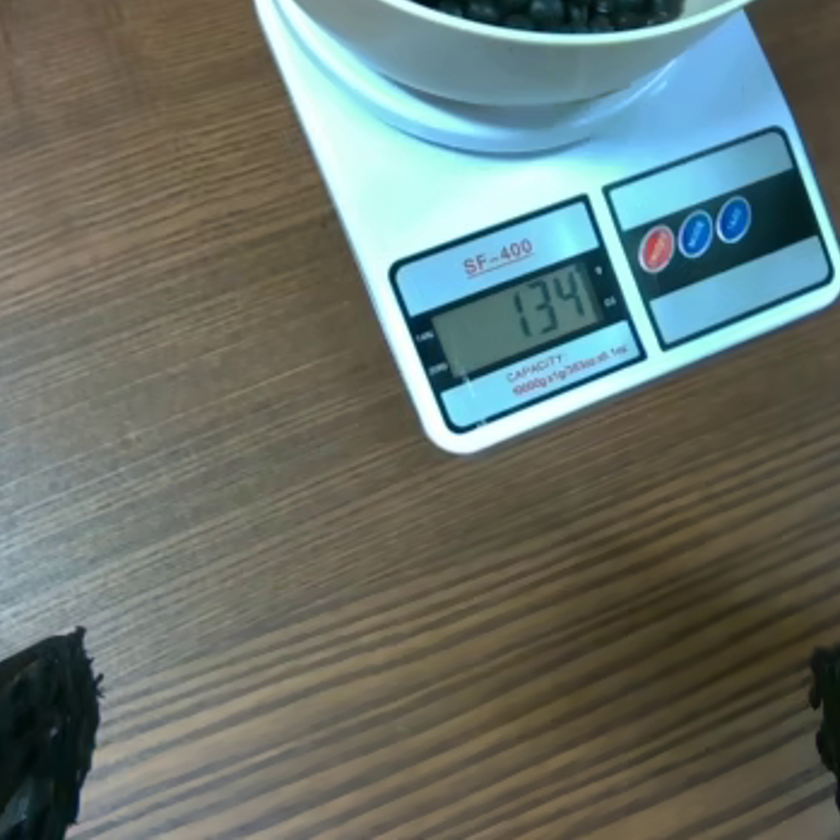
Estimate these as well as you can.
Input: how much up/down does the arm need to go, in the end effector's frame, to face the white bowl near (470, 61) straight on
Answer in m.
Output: 0.065 up
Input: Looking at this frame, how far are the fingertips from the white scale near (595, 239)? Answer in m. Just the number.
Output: 0.178
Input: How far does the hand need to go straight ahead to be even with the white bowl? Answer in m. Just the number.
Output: 0.119
